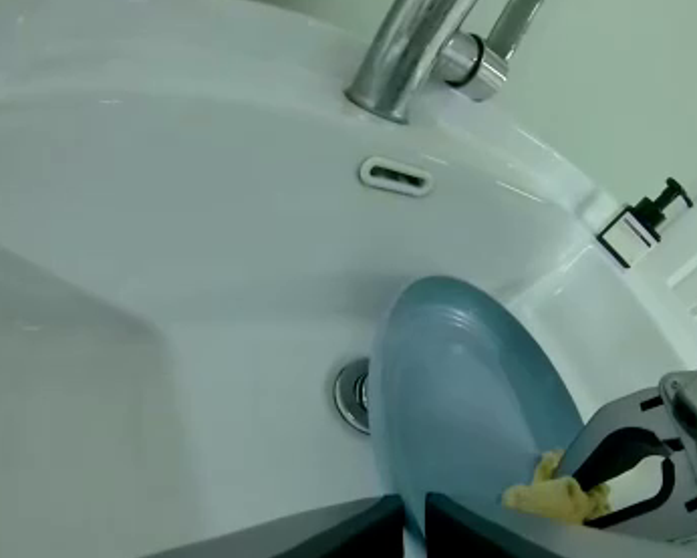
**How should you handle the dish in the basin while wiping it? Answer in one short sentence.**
Hold it steady by the rim and wipe gently so it doesn't slip or knock against the basin.

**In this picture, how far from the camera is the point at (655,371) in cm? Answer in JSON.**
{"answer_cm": 22.9}

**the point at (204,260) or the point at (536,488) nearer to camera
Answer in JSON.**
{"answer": "point at (536,488)"}

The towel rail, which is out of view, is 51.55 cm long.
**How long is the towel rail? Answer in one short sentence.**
The towel rail is 51.55 cm long.

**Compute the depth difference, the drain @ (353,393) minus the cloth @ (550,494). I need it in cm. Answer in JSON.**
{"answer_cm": 9.1}

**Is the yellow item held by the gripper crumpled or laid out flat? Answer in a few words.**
It's crumpled.

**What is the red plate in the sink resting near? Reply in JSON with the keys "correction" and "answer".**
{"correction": "The plate is blue, not red.", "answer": "the drain"}

